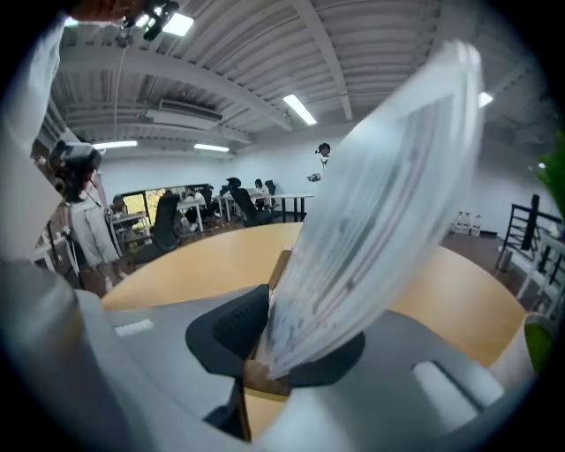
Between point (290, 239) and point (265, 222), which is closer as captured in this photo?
point (290, 239)

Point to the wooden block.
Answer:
(263, 369)

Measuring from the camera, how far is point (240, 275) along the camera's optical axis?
311mm

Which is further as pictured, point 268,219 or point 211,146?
point 211,146

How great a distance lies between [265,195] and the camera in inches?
150.11

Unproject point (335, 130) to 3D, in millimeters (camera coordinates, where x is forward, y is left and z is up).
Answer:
(3148, -1515, 2510)

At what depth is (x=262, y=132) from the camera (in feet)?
14.206

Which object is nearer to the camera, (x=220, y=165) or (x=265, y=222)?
(x=265, y=222)

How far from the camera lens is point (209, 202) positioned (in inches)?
135.45

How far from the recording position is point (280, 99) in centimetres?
248.8

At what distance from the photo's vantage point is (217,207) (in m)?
4.798

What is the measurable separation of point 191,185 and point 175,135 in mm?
2010

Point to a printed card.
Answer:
[380,204]

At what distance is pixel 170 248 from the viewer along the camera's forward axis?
1.068 metres

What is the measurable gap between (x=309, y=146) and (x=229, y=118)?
2.479 metres

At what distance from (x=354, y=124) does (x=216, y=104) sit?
350.0 cm

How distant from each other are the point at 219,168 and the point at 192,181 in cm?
133.0

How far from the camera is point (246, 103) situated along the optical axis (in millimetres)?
2167

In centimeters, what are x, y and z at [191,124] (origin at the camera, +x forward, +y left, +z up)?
(242.6, 217.6, 232.3)
